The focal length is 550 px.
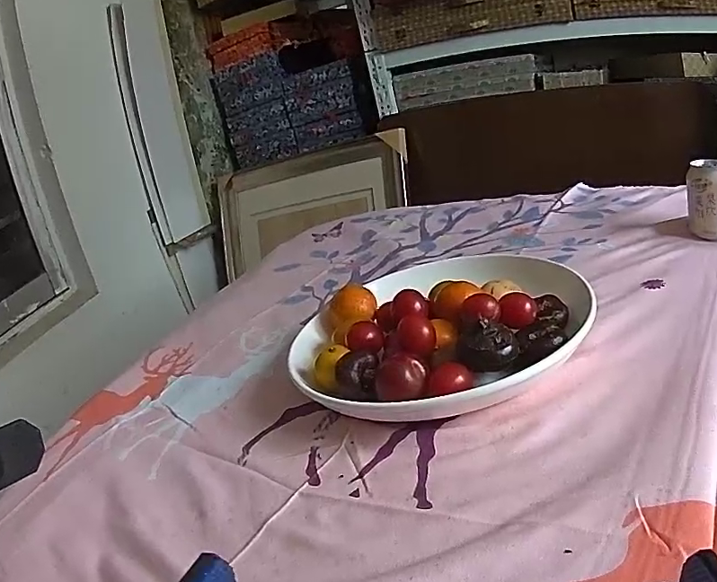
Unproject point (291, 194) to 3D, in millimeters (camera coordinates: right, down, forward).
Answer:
(-209, -299, 1683)

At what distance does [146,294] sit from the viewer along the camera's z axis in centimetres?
163.6

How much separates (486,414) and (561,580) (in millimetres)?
156

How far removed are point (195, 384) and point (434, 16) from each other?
122.9 cm

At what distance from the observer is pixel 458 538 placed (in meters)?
0.268

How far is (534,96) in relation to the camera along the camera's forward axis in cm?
134.9

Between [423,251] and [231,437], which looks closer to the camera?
[231,437]

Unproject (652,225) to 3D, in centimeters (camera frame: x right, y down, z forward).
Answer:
(36.5, -9.6, 63.1)

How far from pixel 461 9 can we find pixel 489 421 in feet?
4.263

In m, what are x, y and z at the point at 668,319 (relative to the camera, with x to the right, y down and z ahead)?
(0.262, 0.016, 0.419)

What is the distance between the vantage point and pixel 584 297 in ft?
1.391

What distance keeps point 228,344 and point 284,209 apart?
3.741ft

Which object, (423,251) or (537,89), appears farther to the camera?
(537,89)

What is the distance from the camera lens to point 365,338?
43.9 centimetres

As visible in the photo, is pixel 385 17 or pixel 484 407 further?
pixel 385 17

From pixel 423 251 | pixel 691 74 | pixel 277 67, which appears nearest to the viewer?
pixel 423 251

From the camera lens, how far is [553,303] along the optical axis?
433 millimetres

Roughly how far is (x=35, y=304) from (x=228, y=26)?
1.090 m

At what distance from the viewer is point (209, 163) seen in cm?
185.4

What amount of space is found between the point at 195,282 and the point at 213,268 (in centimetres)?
9.4

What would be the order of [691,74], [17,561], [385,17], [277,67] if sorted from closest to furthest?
[17,561] < [691,74] < [385,17] < [277,67]

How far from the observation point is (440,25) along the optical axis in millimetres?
1372

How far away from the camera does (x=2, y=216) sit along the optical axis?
1322 mm
